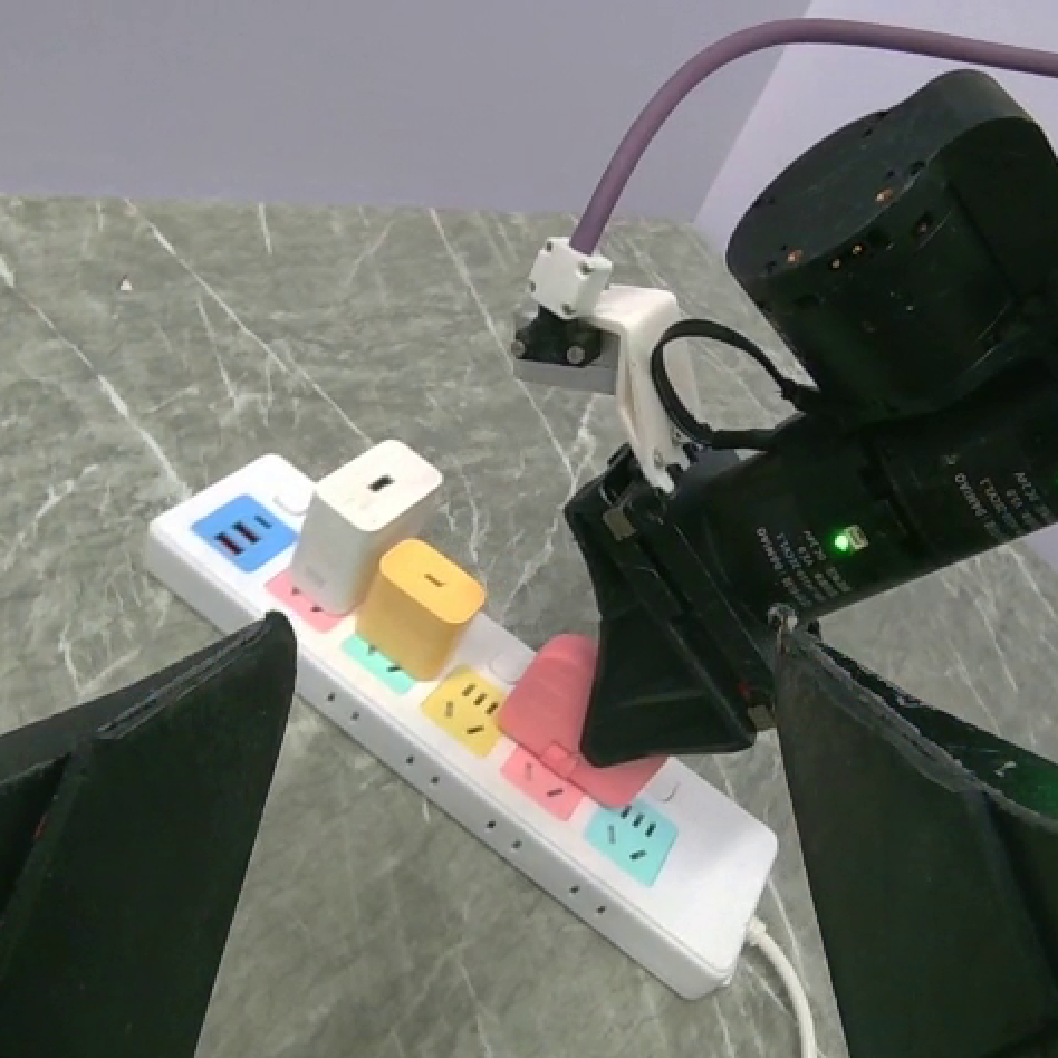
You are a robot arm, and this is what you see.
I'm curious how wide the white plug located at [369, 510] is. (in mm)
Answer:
38 mm, roughly.
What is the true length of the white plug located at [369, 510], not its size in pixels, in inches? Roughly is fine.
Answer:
I'd put the white plug located at [369, 510] at 3 in.
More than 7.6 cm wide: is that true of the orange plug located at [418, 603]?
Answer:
No
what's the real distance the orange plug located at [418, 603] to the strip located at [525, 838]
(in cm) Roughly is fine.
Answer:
My estimate is 10 cm.
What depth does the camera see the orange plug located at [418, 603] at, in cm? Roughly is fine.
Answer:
Estimated at 34 cm.
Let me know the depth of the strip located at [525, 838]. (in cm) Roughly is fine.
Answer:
Approximately 34 cm.
